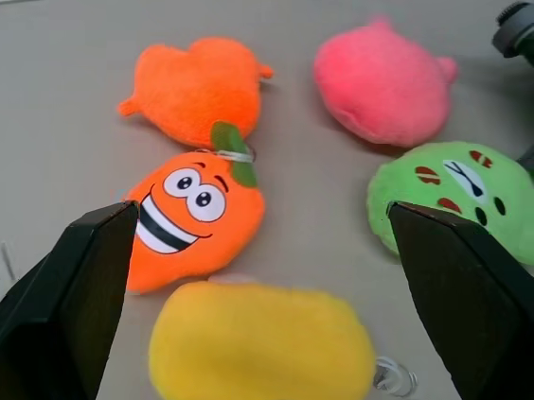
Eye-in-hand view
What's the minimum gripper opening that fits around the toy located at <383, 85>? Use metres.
~0.099 metres.
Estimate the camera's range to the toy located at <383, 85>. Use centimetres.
~24.1 centimetres.
